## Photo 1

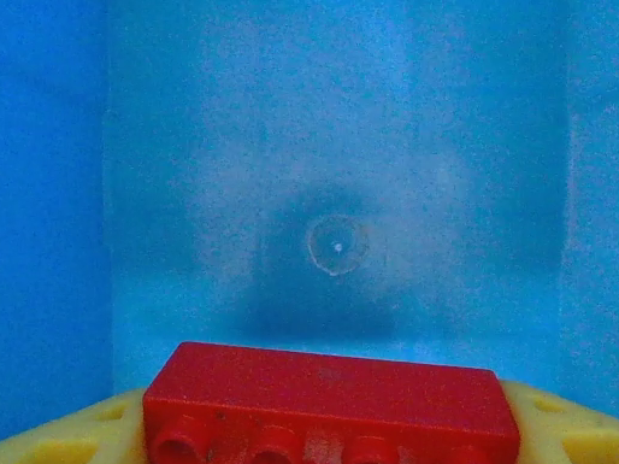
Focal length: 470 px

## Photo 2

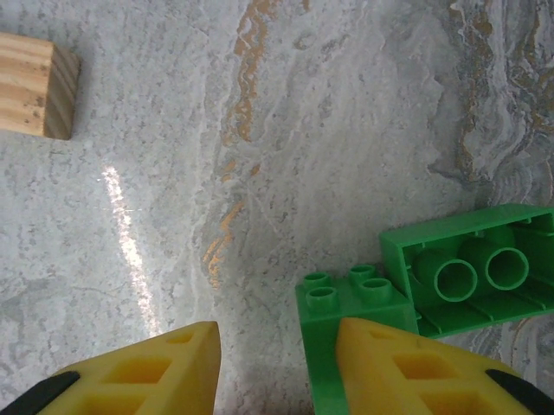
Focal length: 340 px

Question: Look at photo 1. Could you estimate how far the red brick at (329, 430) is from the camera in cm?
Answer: Looks like 7.0 cm.

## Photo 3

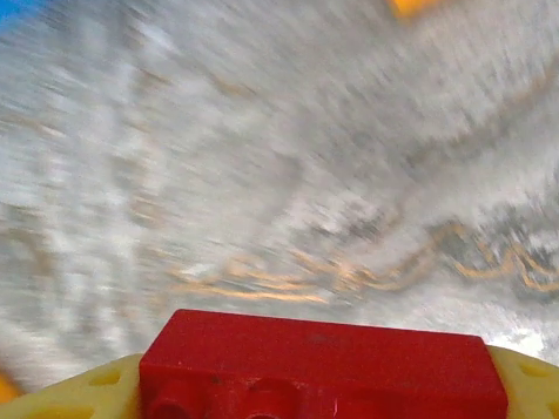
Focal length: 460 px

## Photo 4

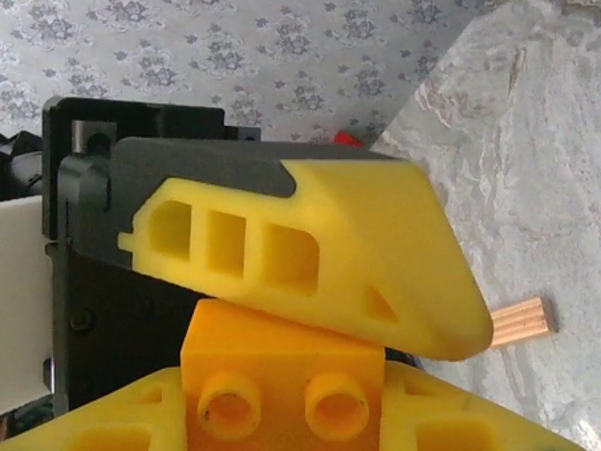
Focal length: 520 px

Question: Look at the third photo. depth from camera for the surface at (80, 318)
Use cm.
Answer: Around 18.4 cm.

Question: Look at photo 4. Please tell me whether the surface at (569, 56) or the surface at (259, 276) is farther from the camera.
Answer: The surface at (569, 56).

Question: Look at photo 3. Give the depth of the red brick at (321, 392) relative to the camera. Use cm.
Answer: About 6.8 cm.

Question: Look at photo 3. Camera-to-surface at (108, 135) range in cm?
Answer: 16.5 cm, roughly.

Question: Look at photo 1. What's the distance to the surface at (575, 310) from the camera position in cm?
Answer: Maybe 12.2 cm.

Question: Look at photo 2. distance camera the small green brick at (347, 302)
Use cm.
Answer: Roughly 10.3 cm from the viewpoint.

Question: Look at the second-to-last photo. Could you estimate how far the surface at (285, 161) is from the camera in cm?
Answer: I'd say 15.4 cm.

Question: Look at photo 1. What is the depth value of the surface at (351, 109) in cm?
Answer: 12.9 cm or so.

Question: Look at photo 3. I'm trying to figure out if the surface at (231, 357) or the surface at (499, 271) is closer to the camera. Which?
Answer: Pretty sure it's the surface at (231, 357).

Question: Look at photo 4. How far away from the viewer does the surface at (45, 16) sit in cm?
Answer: Looks like 55.2 cm.

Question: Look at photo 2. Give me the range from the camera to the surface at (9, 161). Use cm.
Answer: The surface at (9, 161) sits about 12.0 cm away.

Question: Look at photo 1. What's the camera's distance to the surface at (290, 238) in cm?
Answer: Maybe 13.0 cm.

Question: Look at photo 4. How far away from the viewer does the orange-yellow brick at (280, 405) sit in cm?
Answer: About 8.2 cm from the camera.

